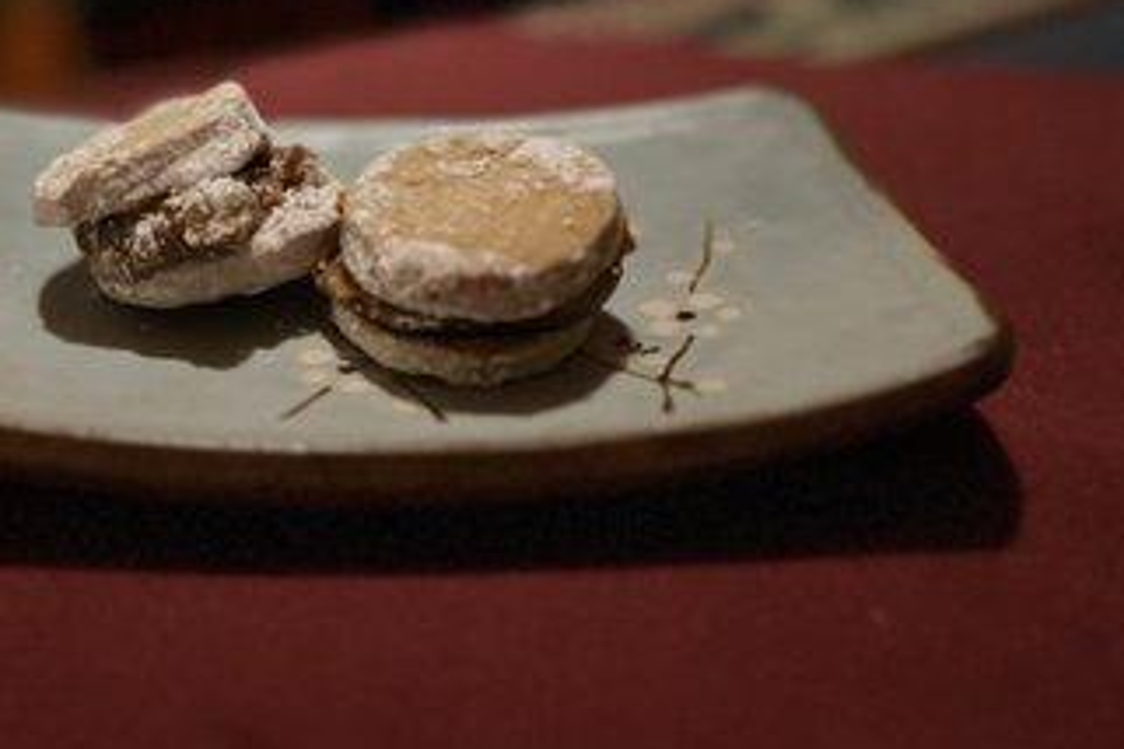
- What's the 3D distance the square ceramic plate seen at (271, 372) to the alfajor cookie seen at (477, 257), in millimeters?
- Around 42mm, point to point.
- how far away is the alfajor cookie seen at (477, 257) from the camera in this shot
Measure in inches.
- Close to 15.1in.
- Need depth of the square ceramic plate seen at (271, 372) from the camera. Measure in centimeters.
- 40.5cm, roughly.
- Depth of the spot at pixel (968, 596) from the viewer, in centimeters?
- Its depth is about 37.3cm.
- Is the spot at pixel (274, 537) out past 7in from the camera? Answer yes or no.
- yes
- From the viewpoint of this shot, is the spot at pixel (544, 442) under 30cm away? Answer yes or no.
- no
